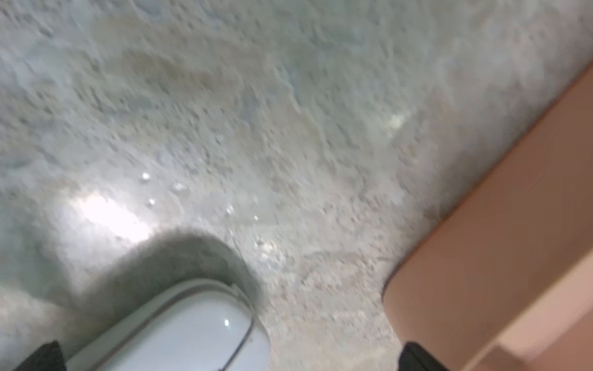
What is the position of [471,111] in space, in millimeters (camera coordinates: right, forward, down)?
(60, 133, -25)

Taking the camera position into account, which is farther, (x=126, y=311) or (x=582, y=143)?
(x=582, y=143)

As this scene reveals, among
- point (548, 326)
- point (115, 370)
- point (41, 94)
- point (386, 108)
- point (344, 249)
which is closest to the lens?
point (41, 94)

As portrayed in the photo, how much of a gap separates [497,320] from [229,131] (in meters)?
0.099

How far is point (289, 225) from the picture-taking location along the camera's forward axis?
0.123m

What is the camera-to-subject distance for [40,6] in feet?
0.204

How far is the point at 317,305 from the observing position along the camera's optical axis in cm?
15.1

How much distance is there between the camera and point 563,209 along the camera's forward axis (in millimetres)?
125

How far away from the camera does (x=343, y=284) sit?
0.497 feet

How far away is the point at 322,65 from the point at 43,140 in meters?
0.077

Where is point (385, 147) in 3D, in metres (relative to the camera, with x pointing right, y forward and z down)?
(0.029, 0.124, -0.013)

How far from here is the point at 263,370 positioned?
12.3 centimetres

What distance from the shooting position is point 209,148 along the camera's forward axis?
0.095m

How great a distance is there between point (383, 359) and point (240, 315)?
0.377ft

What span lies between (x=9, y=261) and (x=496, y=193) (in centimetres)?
16.2

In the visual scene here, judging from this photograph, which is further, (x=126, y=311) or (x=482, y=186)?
(x=482, y=186)

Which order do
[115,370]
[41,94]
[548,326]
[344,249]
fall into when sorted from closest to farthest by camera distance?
[41,94] < [115,370] < [344,249] < [548,326]

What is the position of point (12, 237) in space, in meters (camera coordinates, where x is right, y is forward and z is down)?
(-0.077, 0.080, 0.014)

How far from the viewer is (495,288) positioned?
0.414ft

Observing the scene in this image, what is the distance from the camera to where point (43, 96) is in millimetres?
70

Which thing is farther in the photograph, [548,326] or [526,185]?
[548,326]

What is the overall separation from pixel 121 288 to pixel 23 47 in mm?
72

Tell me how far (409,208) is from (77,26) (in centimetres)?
12.7
